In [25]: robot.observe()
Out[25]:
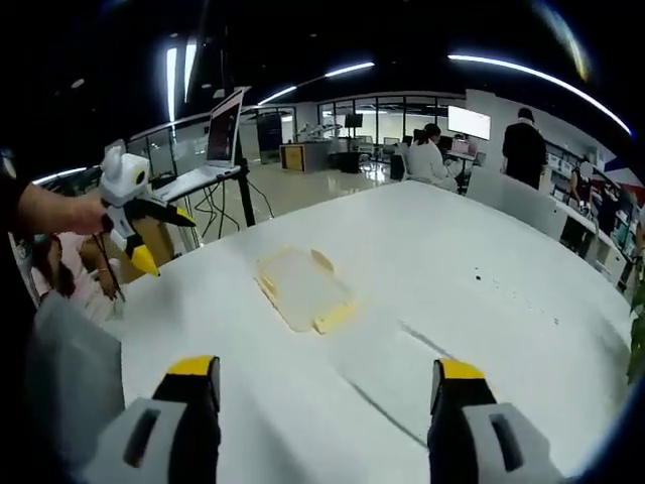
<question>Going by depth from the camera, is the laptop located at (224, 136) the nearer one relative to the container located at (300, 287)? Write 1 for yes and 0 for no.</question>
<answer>0</answer>
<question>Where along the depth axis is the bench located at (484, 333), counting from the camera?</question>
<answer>8.9 inches.</answer>
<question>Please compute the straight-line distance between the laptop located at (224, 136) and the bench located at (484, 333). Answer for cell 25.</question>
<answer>30.5 inches.</answer>
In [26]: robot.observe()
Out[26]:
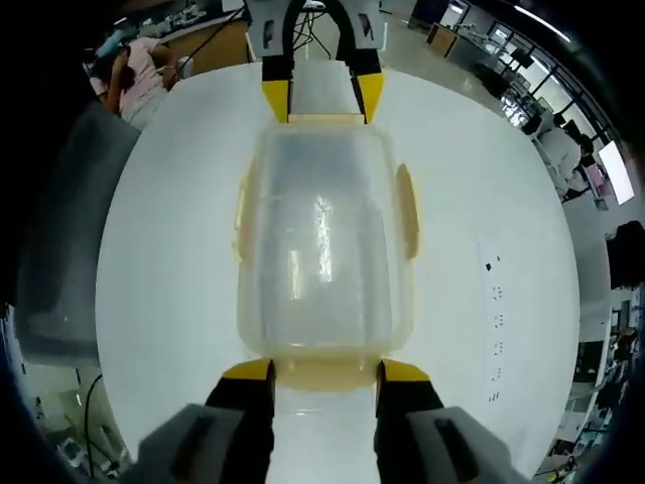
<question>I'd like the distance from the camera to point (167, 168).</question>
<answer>8.9 inches.</answer>
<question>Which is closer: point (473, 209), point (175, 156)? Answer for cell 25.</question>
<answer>Point (473, 209).</answer>
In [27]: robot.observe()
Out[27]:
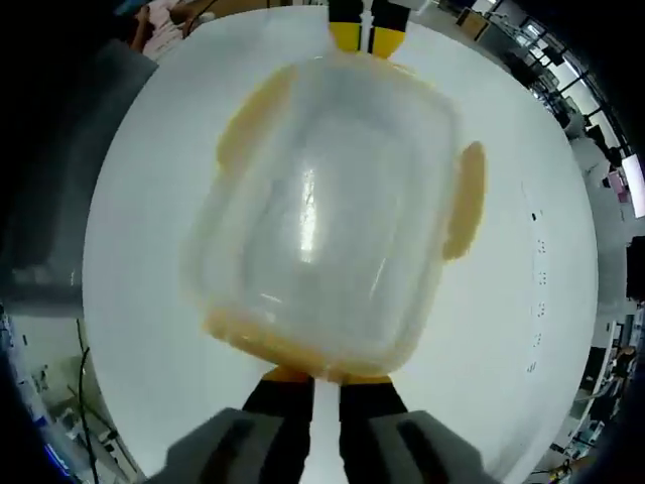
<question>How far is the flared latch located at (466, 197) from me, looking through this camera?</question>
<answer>6.6 inches.</answer>
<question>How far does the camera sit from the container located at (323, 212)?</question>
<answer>6.2 inches.</answer>
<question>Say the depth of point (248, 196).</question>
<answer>6.1 inches.</answer>
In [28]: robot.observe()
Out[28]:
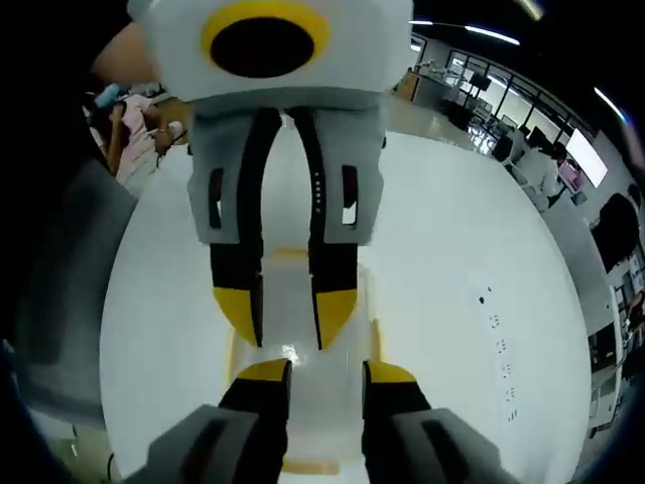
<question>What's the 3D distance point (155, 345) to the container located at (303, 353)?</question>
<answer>7.3 inches.</answer>
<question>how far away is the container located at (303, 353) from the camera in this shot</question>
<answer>8.1 inches.</answer>
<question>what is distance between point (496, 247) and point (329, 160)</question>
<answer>16.6 inches.</answer>
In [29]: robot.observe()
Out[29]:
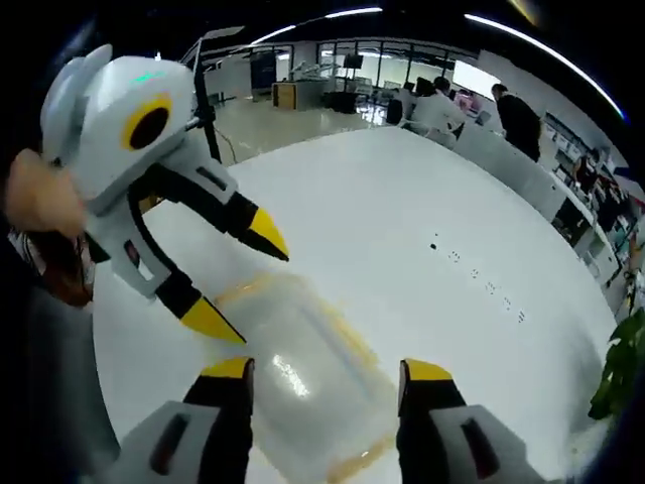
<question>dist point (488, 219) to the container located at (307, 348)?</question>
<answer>19.0 inches.</answer>
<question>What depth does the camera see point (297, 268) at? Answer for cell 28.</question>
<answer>10.1 inches.</answer>
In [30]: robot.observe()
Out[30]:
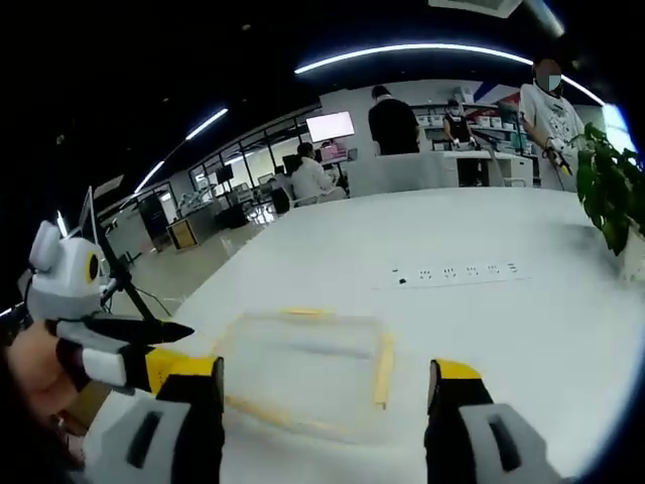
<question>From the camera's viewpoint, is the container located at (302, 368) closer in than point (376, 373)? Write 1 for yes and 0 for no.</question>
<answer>0</answer>
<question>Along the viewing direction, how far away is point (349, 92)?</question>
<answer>144.4 inches.</answer>
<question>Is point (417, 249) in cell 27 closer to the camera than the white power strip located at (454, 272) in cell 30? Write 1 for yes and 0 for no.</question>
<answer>1</answer>
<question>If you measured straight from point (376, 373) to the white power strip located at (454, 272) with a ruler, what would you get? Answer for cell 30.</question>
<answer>8.4 inches.</answer>
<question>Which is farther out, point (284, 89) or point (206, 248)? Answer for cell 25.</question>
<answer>Point (284, 89).</answer>
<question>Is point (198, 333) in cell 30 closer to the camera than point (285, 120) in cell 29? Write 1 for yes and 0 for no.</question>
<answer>1</answer>
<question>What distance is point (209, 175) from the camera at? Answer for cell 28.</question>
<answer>3.1 inches.</answer>
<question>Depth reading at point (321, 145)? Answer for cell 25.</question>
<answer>171.8 inches.</answer>
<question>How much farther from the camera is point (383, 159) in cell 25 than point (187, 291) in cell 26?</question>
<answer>166.5 inches.</answer>
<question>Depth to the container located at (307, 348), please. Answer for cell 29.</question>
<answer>8.7 inches.</answer>
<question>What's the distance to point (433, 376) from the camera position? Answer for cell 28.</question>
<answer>7.8 inches.</answer>
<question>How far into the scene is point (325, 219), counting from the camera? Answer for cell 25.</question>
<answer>21.8 inches.</answer>
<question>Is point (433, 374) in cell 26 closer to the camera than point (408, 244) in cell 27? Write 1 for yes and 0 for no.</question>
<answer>0</answer>
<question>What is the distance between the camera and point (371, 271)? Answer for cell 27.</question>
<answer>6.2 inches.</answer>
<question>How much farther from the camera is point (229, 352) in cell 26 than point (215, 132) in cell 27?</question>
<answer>1.1 inches.</answer>
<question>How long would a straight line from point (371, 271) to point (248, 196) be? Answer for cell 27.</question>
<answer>4.4 inches.</answer>
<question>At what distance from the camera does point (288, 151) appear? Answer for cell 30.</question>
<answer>191.9 inches.</answer>
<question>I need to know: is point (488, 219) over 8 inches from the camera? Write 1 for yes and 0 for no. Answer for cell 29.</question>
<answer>1</answer>
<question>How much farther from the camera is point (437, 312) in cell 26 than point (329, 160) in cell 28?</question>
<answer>5.5 inches.</answer>
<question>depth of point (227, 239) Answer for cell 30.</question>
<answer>144.8 inches.</answer>
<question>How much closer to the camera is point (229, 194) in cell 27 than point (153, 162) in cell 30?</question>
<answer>143.3 inches.</answer>
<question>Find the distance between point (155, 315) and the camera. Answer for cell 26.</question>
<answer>7.2 inches.</answer>
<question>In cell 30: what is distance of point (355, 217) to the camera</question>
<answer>26.3 inches.</answer>
